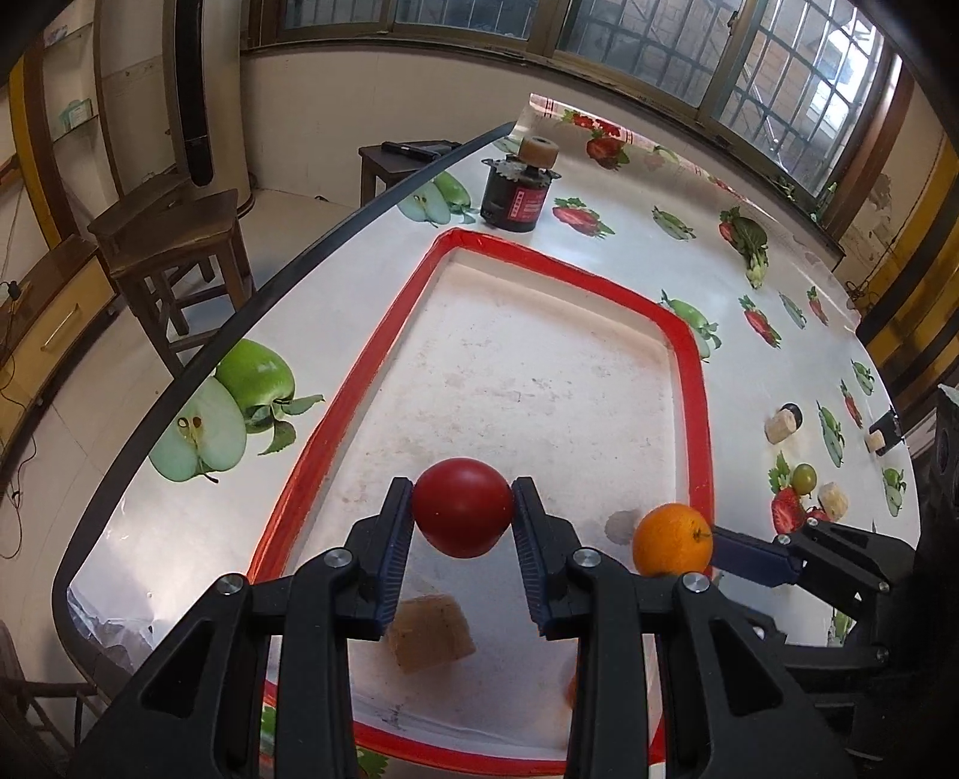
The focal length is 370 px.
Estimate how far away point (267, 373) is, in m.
0.182
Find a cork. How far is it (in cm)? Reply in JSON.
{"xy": [537, 153], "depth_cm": 26.2}
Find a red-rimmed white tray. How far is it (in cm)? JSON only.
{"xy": [510, 358], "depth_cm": 23.1}
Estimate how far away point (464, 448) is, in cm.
19.1
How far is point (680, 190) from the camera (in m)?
0.476
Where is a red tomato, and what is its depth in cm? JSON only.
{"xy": [461, 498], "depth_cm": 10.5}
